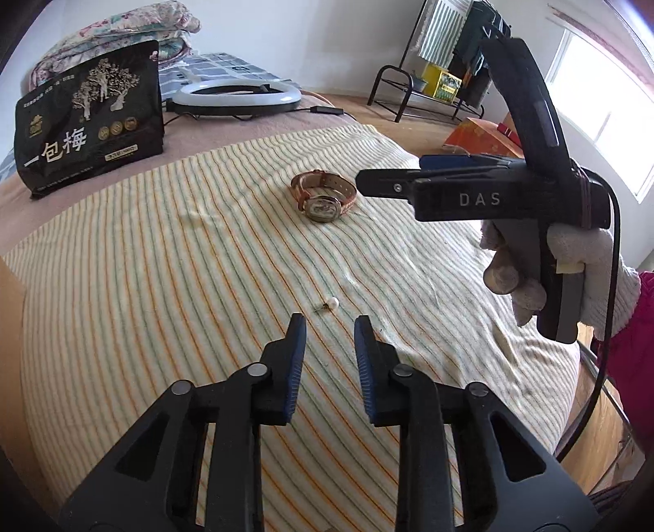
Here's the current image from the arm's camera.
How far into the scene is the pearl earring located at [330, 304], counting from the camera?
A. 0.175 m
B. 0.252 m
A. 0.175 m
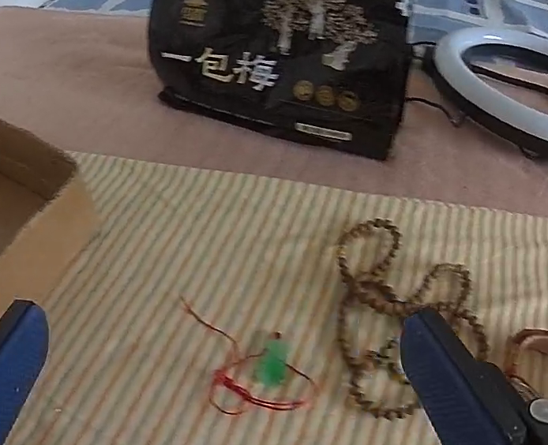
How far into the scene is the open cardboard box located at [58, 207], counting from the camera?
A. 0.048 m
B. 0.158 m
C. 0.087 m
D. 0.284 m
D. 0.284 m
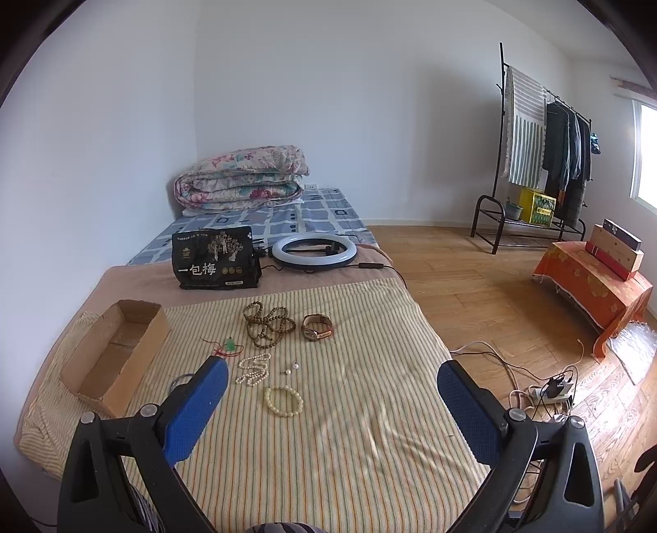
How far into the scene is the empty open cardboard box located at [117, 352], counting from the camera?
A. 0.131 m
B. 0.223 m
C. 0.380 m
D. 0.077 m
C. 0.380 m
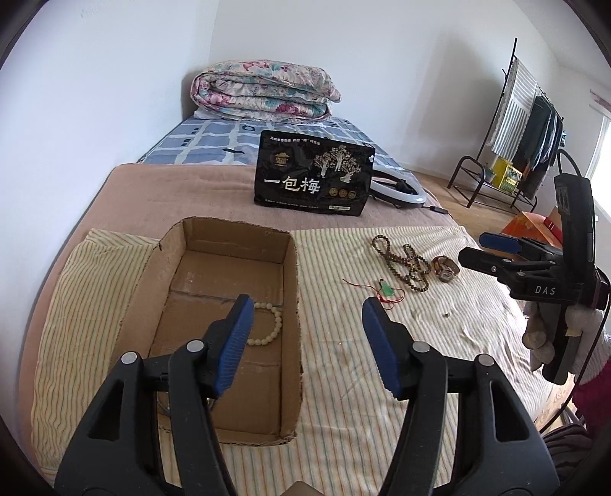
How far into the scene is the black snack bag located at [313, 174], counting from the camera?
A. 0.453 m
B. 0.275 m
A. 0.453 m
